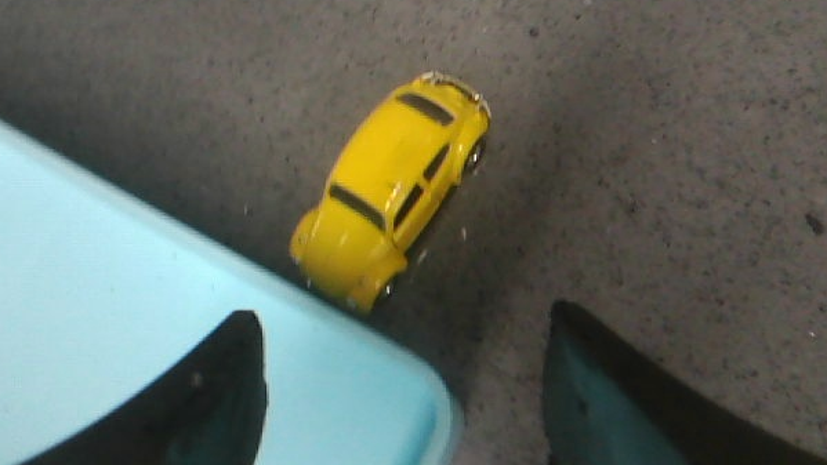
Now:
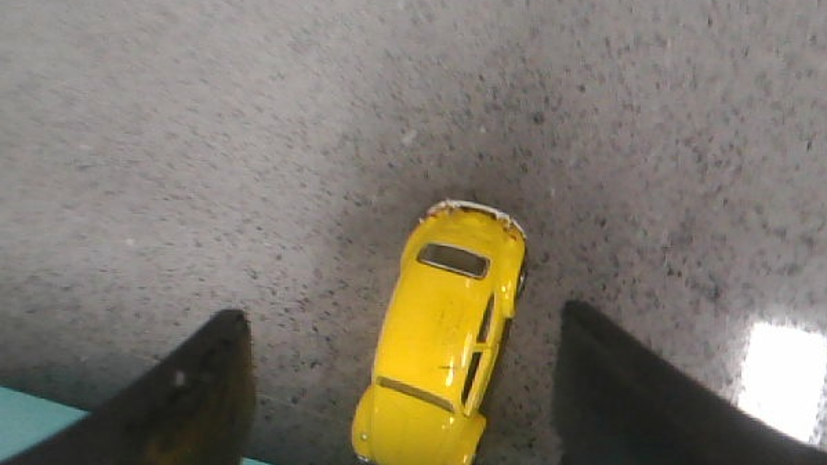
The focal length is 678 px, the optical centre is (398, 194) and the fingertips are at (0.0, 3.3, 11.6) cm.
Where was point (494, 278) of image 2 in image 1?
[454, 133]
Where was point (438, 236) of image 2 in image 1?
[418, 91]
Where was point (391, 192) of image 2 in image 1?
[390, 61]
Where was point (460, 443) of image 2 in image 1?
[379, 265]
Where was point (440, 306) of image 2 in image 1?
[402, 134]
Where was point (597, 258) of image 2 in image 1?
[543, 157]
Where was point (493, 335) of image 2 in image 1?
[437, 183]
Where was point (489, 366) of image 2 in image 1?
[426, 211]
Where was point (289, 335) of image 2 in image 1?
[263, 158]
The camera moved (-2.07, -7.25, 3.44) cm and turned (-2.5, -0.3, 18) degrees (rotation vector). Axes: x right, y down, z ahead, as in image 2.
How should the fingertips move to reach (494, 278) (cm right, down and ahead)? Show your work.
In image 1: (454, 133)
Lens distortion: small
Without the rotation = (454, 133) rotated by (2.5, 0.3, -18) degrees = (431, 89)
Shift in y = 89 − 278 = -189 px
Pixels from centre = 89 − 194 = -105 px
Depth = (focal length × move down − pixels from centre × move ahead) / shift = (678 × (-7.25) − (-105) × 3.44) / (-189) = (-4915.5 − (-361.2)) / (-189) = -4554.3 / (-189) = 24.1 cm
Right of the camera = (x − centre x) × depth / focal length = (494 − 398) × 24.1 / 678 = 3.4 cm
Down from the camera = (y − centre y) × depth / focal length = (278 − 194) × 24.1 / 678 = 3.0 cm
Offset = (right, down, depth) − fingertips = (3.4, 3.0, 24.1) − (0.0, 3.3, 11.6) = (3.4, -0.3, 12.5) cm
Between the fingers? no
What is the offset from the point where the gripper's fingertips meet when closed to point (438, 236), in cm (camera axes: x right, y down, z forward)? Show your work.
In image 1: (418, 91)
Lens distortion: small
Without the rotation = (418, 91) rotated by (2.5, 0.3, -18) degrees = (384, 59)
Shift in y = 59 − 236 = -177 px
Pixels from centre = 59 − 194 = -135 px
Depth = (focal length × move down − pixels from centre × move ahead) / shift = (678 × (-7.25) − (-135) × 3.44) / (-177) = (-4915.5 − (-464.4)) / (-177) = -4451.1 / (-177) = 25.1 cm
Right of the camera = (x − centre x) × depth / focal length = (438 − 398) × 25.1 / 678 = 1.5 cm
Down from the camera = (y − centre y) × depth / focal length = (236 − 194) × 25.1 / 678 = 1.6 cm
Offset = (right, down, depth) − fingertips = (1.5, 1.6, 25.1) − (0.0, 3.3, 11.6) = (1.5, -1.7, 13.5) cm
Between the fingers? no
